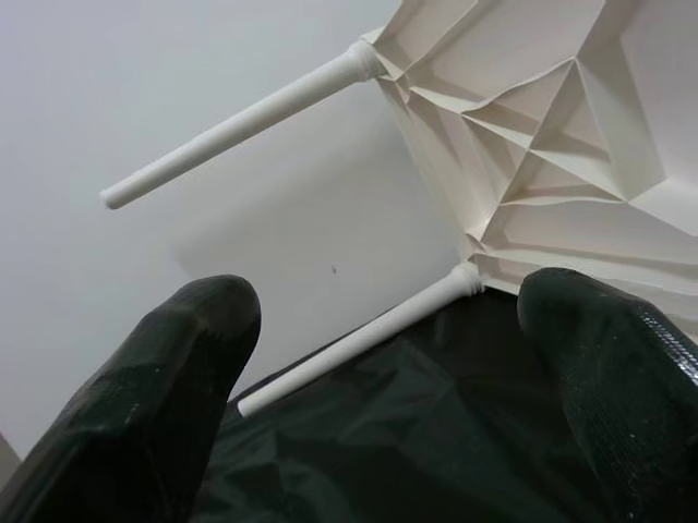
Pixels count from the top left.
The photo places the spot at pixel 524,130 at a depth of 0.343 m.
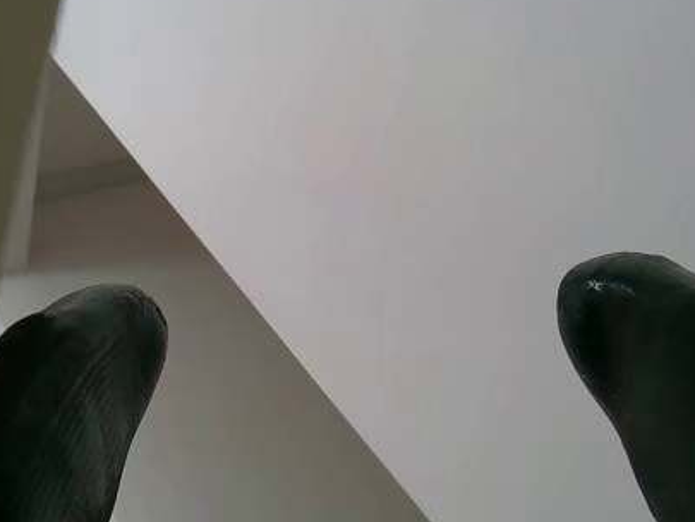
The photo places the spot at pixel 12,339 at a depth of 0.071 m.
